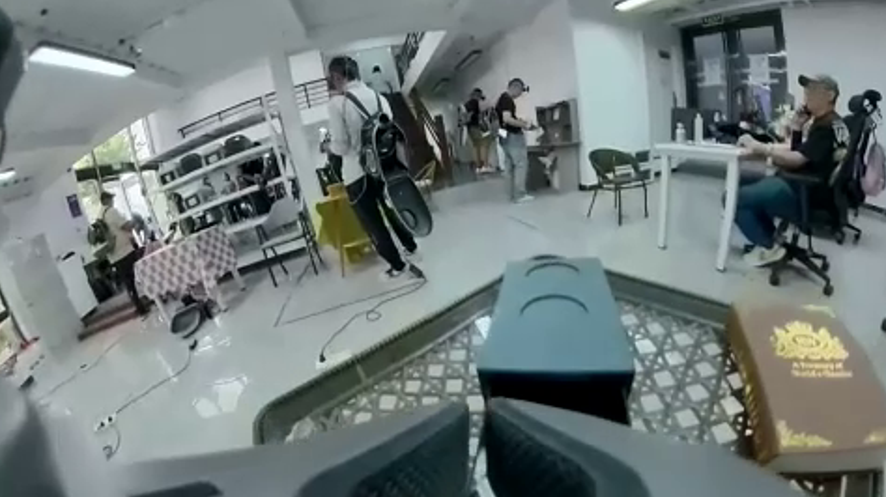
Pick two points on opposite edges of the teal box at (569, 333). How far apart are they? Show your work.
Actual size ≈ 15.5 cm
Endpoints: (489, 319), (631, 345)
Size in pixels = √((631 - 489)² + (345 - 319)²) = 144 px
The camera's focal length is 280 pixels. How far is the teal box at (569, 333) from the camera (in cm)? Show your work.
Distance from the camera = focal length · actual size / size in pixels = 280 · 15.5 / 144 = 30.1 cm
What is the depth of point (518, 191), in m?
3.838
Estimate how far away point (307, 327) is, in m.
1.775
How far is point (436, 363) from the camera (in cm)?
39.2
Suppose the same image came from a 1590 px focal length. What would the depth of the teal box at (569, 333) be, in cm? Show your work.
Distance from the camera = focal length · actual size / size in pixels = 1590 · 15.5 / 144 = 171.1 cm
